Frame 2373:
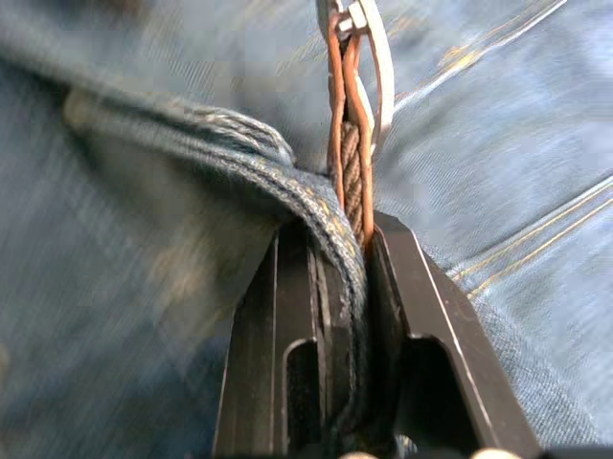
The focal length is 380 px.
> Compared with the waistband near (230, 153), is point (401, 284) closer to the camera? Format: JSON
{"answer": true}
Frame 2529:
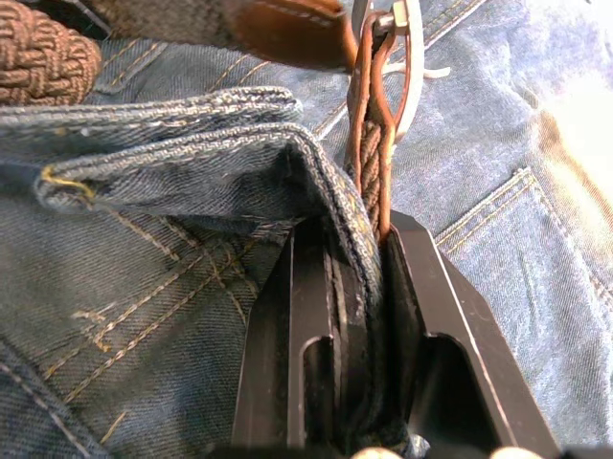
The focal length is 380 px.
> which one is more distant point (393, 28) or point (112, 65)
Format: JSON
{"answer": "point (112, 65)"}
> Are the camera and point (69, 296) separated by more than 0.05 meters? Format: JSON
{"answer": true}
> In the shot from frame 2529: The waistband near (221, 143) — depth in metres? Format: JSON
{"answer_m": 0.067}
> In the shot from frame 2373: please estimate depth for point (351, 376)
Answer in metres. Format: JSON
{"answer_m": 0.062}
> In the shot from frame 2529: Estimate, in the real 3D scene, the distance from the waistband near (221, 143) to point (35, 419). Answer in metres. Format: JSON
{"answer_m": 0.073}
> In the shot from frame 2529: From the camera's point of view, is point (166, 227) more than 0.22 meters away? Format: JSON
{"answer": false}
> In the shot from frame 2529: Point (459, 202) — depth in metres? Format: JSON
{"answer_m": 0.139}
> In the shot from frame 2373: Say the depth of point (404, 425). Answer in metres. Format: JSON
{"answer_m": 0.062}
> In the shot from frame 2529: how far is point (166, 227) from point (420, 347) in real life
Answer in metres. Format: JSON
{"answer_m": 0.072}
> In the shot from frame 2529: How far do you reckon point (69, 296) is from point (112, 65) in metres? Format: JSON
{"answer_m": 0.072}
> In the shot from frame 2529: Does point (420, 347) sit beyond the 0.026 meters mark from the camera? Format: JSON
{"answer": true}
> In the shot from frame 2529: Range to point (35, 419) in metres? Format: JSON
{"answer_m": 0.081}
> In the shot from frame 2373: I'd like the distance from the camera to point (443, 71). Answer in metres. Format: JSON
{"answer_m": 0.164}
